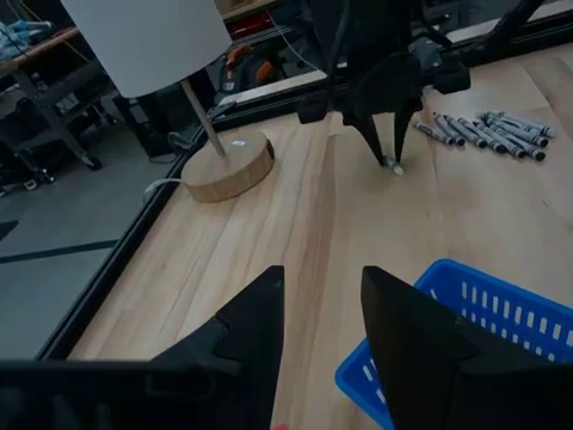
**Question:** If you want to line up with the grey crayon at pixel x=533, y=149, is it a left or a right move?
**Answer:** right

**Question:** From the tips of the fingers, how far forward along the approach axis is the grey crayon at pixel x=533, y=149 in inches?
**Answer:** 11.6 in

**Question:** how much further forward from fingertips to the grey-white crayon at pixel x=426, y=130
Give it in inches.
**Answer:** 15.7 in

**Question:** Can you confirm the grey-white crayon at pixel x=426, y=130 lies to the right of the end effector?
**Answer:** yes

